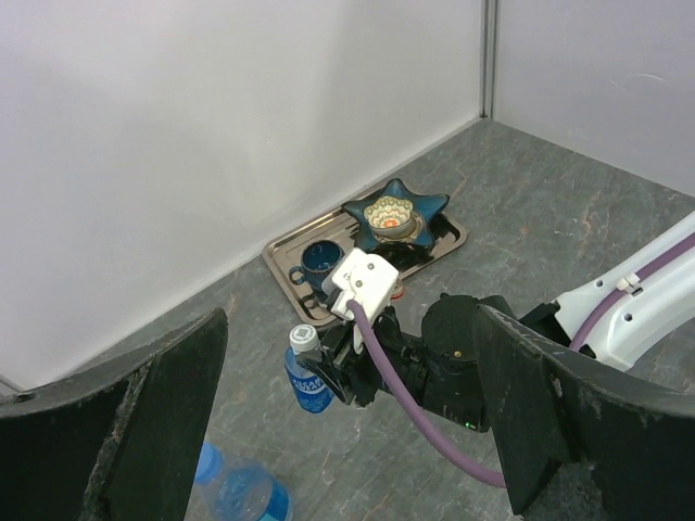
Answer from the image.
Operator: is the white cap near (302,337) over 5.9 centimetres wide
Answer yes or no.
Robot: No.
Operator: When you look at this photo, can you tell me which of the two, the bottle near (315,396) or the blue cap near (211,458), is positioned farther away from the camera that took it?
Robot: bottle
